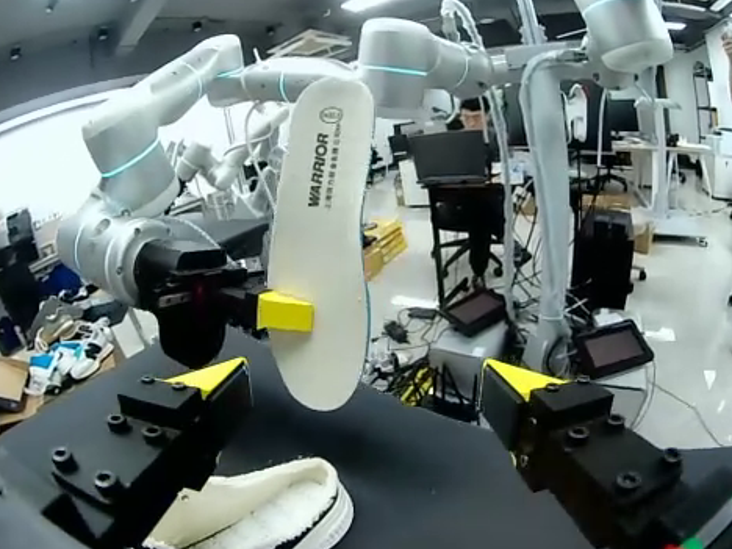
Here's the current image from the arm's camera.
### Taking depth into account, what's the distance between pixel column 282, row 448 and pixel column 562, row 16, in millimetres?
My estimate is 5584 mm.

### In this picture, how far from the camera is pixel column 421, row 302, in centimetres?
I'd say 207.8 cm.

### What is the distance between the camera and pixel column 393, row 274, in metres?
Somewhere near 2.548 m.

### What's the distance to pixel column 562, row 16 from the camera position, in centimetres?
I'd estimate 304.0 cm.

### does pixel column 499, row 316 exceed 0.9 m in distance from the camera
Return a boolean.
true

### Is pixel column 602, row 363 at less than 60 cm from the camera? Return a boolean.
false

